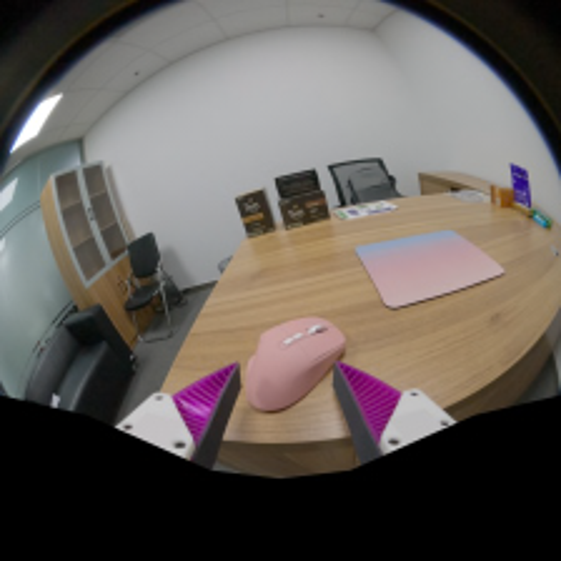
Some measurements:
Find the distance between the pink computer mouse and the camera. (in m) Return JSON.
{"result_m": 0.200}

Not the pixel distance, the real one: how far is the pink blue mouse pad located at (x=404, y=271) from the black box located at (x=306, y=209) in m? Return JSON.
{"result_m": 0.423}

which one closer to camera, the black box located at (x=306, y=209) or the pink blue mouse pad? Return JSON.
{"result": "pink blue mouse pad"}

